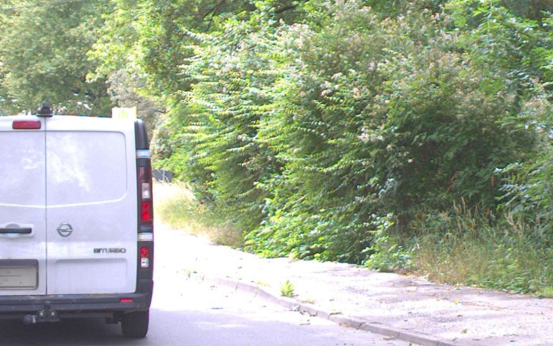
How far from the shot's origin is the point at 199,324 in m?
18.4

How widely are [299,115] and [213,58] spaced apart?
21.6ft

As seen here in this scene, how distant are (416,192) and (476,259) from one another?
2995 mm

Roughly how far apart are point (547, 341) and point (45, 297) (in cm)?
404

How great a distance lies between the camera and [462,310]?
1833 centimetres

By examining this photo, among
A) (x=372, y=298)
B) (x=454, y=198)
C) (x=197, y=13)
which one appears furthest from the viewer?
(x=197, y=13)

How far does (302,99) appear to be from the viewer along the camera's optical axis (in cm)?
2728

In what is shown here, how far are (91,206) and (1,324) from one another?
1191mm

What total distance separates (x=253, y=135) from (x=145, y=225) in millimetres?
16281

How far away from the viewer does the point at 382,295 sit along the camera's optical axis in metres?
20.4

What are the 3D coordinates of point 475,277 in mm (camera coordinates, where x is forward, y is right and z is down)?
(21714, 2242, 1174)

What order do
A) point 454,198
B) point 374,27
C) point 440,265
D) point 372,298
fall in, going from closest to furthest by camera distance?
point 372,298, point 440,265, point 454,198, point 374,27

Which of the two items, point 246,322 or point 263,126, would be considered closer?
point 246,322

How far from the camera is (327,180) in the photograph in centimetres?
2790

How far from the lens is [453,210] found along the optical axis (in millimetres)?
24556

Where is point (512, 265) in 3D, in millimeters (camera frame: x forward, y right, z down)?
(20985, 2583, 1009)

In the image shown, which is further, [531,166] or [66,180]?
[531,166]

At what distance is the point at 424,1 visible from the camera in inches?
1209

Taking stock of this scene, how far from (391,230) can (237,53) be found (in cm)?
910

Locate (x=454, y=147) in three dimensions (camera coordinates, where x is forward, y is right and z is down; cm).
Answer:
(2525, 234, -34)

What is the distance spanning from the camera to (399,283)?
21602 millimetres

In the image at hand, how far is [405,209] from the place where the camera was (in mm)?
25151
